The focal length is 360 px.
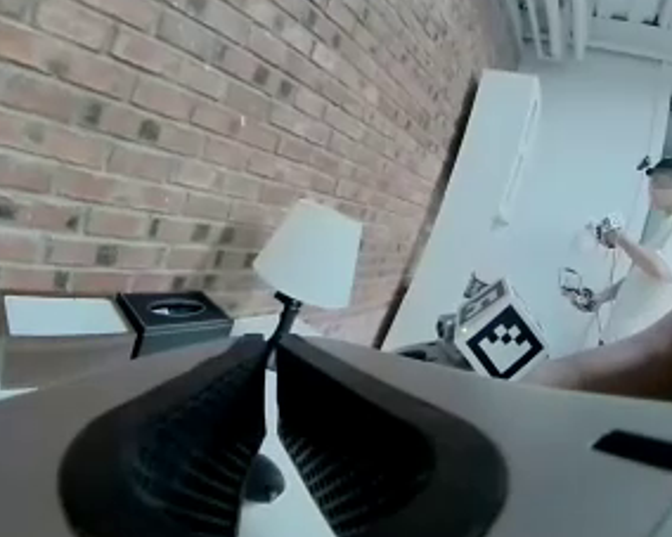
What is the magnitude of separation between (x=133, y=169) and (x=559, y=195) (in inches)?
106.01

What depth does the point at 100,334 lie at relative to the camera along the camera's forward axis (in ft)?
1.608

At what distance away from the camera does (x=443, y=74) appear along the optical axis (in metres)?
1.345

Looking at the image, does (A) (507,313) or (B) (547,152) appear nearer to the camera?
(A) (507,313)

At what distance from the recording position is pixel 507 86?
151.1 cm

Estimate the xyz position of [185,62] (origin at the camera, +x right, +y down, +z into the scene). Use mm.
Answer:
(-254, -345, 499)

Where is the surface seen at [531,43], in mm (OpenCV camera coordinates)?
(1603, -1600, 2291)

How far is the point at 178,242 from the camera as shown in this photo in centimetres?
68.3

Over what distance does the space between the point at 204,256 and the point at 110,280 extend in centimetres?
21.7

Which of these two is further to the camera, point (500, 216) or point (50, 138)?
point (500, 216)

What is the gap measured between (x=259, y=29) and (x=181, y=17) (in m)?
0.182

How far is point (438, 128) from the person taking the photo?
1.512 m

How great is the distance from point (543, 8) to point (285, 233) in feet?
7.537

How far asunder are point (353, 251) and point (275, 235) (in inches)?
6.64

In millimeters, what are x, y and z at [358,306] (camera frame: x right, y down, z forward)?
(95, 161, 1575)

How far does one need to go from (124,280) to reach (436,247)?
4.602 feet

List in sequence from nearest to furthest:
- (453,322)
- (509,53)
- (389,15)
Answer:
1. (453,322)
2. (389,15)
3. (509,53)

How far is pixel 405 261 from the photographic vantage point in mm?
1820

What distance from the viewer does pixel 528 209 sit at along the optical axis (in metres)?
2.460

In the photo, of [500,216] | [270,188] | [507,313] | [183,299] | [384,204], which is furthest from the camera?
[500,216]

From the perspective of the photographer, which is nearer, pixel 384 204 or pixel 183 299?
pixel 183 299

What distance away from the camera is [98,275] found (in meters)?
0.570

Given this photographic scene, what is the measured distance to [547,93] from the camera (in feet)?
7.657
